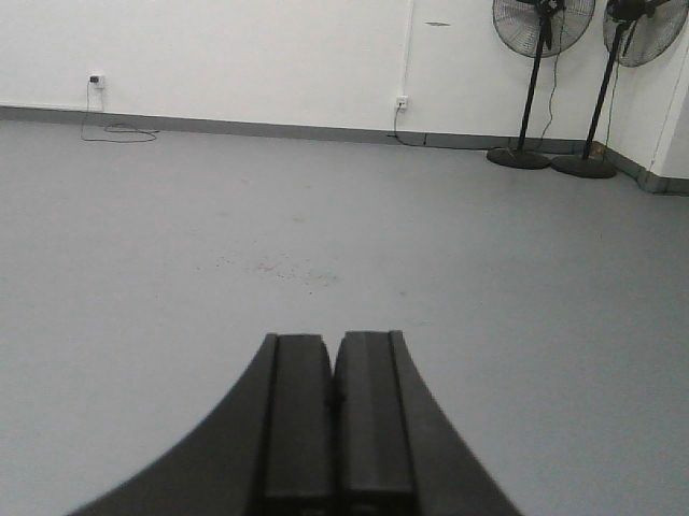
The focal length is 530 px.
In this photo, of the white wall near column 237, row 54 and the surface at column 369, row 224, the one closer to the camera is the surface at column 369, row 224.
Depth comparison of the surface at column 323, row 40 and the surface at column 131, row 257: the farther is the surface at column 323, row 40.
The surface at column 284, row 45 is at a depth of 3.53m.
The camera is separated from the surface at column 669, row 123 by 3.04m.
